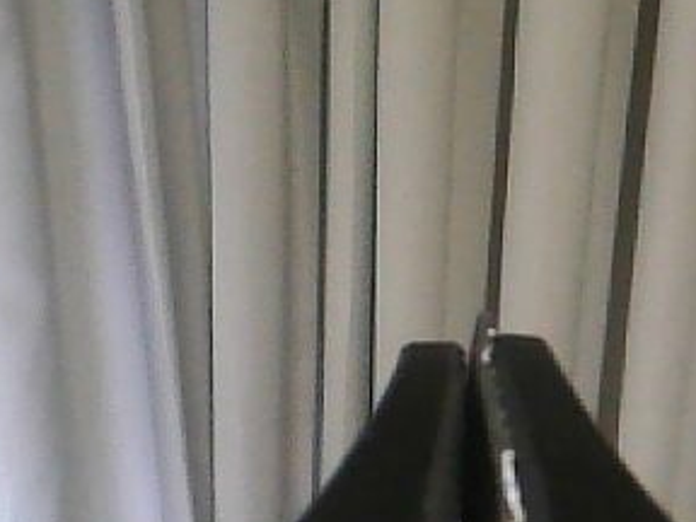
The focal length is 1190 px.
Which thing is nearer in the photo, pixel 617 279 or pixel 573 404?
pixel 573 404

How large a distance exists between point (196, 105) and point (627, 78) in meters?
0.35

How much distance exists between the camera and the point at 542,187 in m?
0.95

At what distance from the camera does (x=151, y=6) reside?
919 millimetres

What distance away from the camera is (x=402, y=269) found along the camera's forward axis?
0.97m

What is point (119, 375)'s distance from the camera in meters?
1.05

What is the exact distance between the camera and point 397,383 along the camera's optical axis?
0.344ft

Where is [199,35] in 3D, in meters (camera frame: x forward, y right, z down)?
(0.943, -0.117, -0.179)

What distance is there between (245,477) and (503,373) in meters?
1.00

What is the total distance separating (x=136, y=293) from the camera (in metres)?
1.02

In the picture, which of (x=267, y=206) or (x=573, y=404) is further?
(x=267, y=206)

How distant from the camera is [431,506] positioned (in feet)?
0.28

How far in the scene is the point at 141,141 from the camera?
94.9 centimetres

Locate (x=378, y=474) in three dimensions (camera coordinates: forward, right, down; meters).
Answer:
(0.090, 0.002, 0.016)

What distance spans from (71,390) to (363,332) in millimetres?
237

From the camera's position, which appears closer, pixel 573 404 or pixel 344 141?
pixel 573 404

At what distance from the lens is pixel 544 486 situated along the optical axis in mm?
87

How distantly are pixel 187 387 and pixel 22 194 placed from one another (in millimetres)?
240

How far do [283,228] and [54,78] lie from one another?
8.60 inches

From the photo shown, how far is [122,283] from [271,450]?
0.669ft

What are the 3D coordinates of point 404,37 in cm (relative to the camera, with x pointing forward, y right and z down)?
(88.9, 4.3, -16.9)
